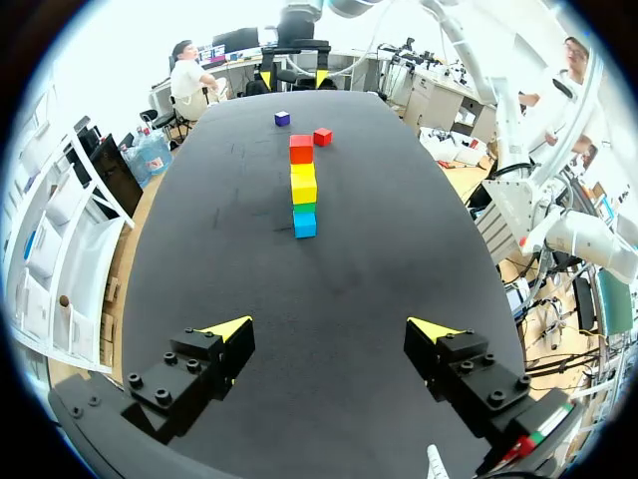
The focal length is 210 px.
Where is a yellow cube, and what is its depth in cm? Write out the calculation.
Pixel: (302, 184)
Opposite edges: (303, 175), (305, 203)
Size in the image = sqrt((305 - 303)^2 + (203 - 175)^2) = 28 px
Real size ≈ 3.6 cm
Depth = focal length * real size / size in the image = 210 * 3.6 / 28 = 27.0 cm
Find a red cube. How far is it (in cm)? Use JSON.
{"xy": [302, 147], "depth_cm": 25.0}
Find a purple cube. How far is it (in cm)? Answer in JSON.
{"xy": [282, 119], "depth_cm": 47.9}
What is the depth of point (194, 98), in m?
1.257
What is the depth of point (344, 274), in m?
0.292
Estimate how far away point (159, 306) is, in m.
0.236
